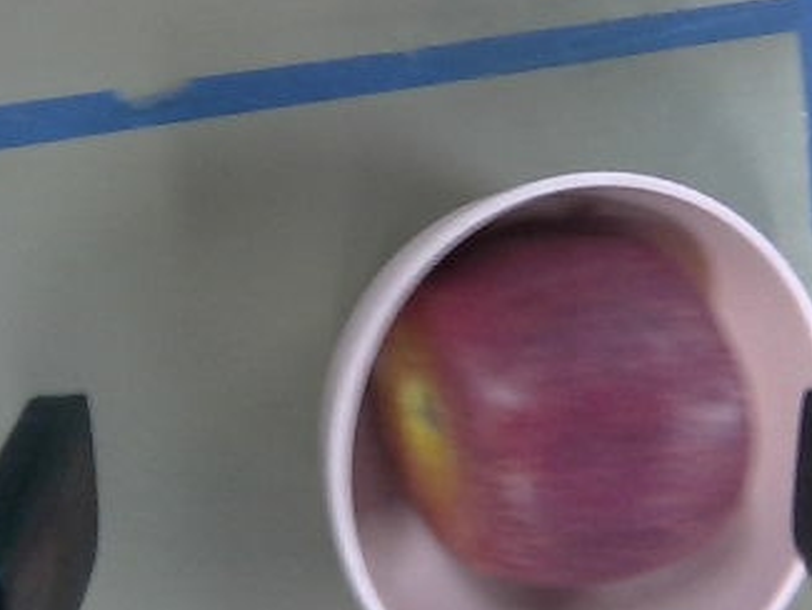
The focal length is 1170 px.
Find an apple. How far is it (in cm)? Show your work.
Pixel: (555, 383)
Endpoints: (405, 485), (718, 328)
Span in the image = √((718 − 405)² + (485 − 328)²) = 350 px
Real span ≈ 7.5 cm
Distance = focal length × real span ÷ span in the image = 1170 × 7.5 ÷ 350 = 25.1 cm
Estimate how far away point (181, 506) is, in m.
0.280
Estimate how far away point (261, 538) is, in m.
0.286
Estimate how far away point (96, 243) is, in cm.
27.1
